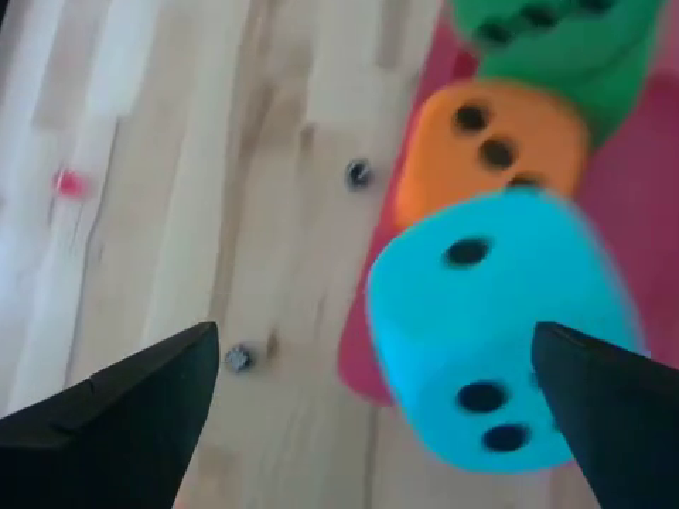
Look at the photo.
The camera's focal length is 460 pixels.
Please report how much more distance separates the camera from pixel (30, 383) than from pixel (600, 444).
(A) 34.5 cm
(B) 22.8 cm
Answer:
(B) 22.8 cm
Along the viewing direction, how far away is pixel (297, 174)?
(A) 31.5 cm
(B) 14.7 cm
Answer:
(A) 31.5 cm
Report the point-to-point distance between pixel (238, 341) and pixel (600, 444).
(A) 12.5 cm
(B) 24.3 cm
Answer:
(B) 24.3 cm
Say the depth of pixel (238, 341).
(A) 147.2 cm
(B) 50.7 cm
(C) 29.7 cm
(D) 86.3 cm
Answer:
(C) 29.7 cm
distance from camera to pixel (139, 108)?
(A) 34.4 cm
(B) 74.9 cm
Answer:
(A) 34.4 cm
